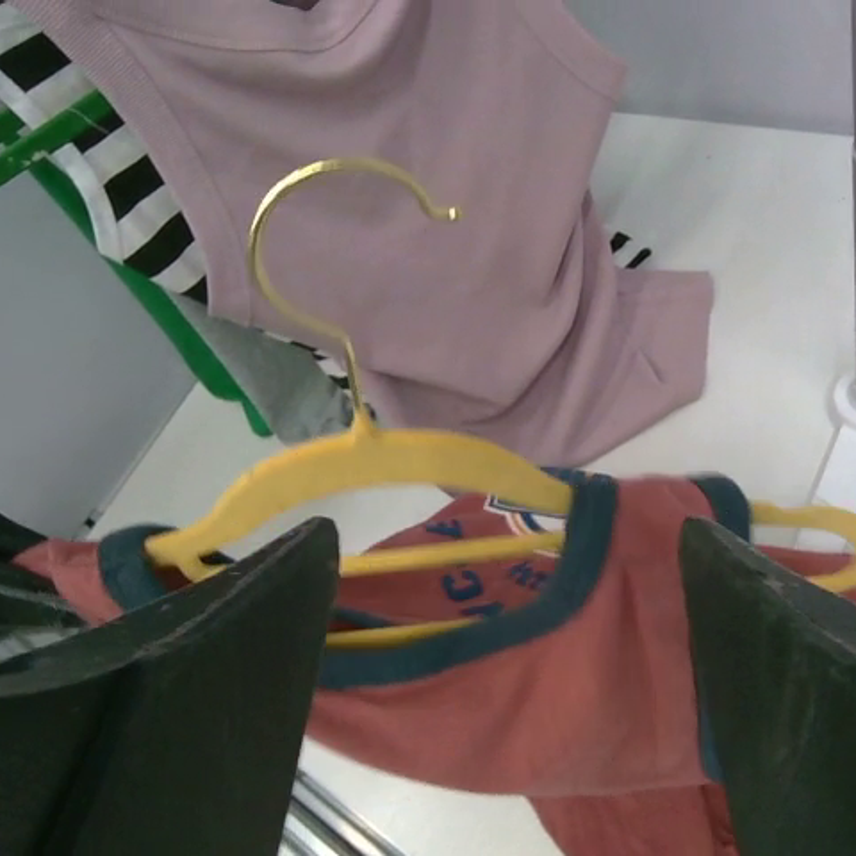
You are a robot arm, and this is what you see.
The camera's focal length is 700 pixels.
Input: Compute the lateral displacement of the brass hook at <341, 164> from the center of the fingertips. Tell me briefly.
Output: Close to 4.4 inches to the left.
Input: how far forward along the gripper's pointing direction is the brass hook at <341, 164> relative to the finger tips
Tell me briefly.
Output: Estimated 13.1 inches.
